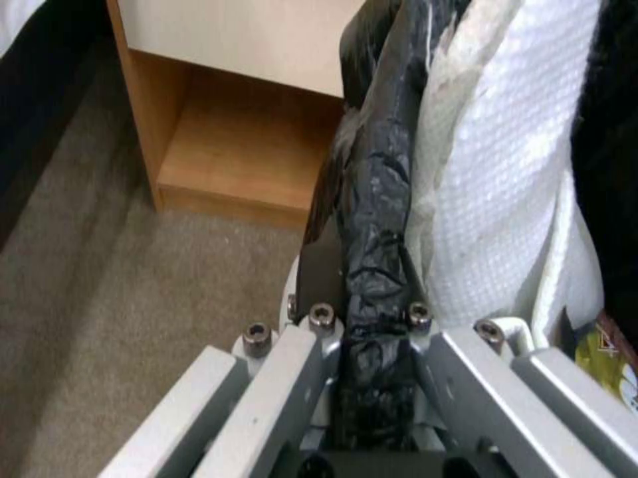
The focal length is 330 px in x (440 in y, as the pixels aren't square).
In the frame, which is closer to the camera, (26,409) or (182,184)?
(26,409)

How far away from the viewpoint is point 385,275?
0.319ft

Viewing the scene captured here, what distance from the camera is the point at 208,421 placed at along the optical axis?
71mm

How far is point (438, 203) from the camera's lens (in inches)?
4.14

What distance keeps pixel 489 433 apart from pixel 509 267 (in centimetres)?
7.5

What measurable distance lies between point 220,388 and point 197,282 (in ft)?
1.863

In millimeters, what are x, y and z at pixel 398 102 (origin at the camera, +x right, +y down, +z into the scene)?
(26, -33, 103)

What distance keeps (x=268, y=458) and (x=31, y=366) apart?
0.617 meters

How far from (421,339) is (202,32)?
417 mm

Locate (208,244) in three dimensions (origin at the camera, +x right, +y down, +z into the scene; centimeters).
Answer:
(-21.2, 0.7, 64.2)

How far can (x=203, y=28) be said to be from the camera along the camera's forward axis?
0.400 metres

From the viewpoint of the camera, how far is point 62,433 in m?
0.467

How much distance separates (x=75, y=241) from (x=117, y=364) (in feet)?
0.670

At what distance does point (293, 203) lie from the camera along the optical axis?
645 mm

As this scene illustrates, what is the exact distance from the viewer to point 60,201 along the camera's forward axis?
24.22 inches

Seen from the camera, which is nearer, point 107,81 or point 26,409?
point 26,409

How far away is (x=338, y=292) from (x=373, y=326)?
14 mm

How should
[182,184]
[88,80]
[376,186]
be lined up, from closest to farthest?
[376,186]
[182,184]
[88,80]

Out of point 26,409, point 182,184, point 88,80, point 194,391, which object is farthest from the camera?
point 88,80

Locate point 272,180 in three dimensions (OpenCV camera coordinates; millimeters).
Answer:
(-87, -90, 657)

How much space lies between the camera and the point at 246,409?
67mm

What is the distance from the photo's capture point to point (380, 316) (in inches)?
3.71
